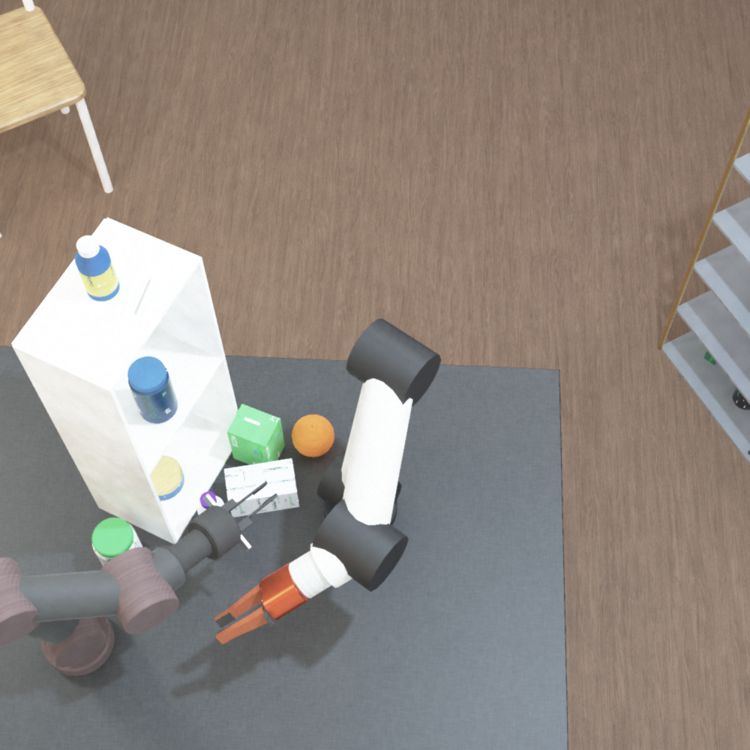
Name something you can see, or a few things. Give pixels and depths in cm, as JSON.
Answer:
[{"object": "can", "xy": [167, 478], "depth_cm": 232.1}, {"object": "bottle", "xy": [96, 270], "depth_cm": 176.7}]

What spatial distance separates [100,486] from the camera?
7.237 ft

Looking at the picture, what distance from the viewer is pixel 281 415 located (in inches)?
95.75

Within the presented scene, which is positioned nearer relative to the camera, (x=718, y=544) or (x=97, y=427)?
(x=97, y=427)

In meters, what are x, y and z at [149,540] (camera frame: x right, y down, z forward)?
(-0.429, 0.315, 2.304)

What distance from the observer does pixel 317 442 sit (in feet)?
7.638

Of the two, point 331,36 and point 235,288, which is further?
point 331,36

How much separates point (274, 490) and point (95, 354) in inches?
23.09

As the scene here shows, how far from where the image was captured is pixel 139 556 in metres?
1.954

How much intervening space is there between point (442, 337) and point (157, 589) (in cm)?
183.7

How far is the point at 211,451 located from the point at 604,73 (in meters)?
2.372

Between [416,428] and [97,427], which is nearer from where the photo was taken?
[97,427]

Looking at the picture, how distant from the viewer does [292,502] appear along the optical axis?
2312mm

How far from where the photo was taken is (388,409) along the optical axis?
1.956 metres

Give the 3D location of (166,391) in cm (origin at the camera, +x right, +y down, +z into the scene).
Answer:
(-34.5, 2.7, 200.3)

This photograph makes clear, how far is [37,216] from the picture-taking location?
12.647 ft

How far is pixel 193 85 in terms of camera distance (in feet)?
13.510

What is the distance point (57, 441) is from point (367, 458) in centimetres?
77.3
